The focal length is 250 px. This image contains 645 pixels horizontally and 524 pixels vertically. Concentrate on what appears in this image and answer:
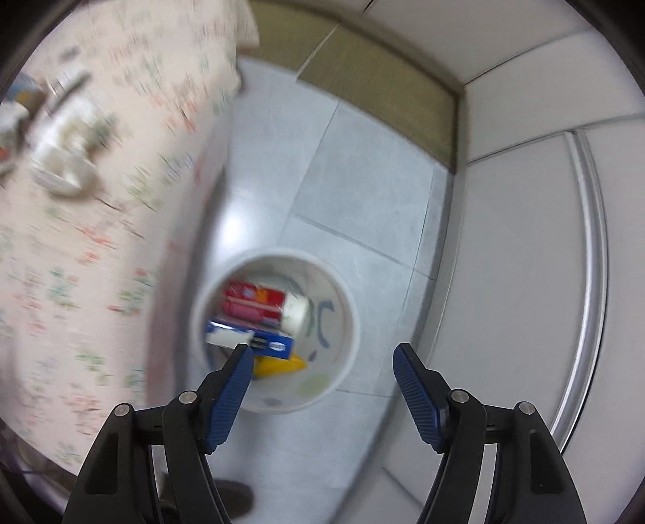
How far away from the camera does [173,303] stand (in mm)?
292

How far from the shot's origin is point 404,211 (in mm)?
522

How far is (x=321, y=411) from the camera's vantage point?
1.532 feet

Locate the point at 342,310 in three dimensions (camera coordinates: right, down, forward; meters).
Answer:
(0.022, 0.033, 0.302)

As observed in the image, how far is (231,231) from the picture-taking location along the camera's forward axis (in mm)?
400

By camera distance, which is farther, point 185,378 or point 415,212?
point 415,212

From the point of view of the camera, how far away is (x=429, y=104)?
55.6 cm

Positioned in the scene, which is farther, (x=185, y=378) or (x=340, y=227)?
(x=340, y=227)

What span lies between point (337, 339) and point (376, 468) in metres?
0.377

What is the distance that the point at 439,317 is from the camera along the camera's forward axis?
0.454 metres

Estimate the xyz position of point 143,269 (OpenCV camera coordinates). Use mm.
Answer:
(-133, -10, 148)

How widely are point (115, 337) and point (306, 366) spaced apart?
0.830 ft

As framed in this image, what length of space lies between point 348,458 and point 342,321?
42.6 cm

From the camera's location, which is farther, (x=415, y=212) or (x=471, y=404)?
(x=415, y=212)

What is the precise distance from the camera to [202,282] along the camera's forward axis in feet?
1.266

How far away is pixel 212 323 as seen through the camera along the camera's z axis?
234mm

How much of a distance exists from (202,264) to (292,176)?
0.745 feet
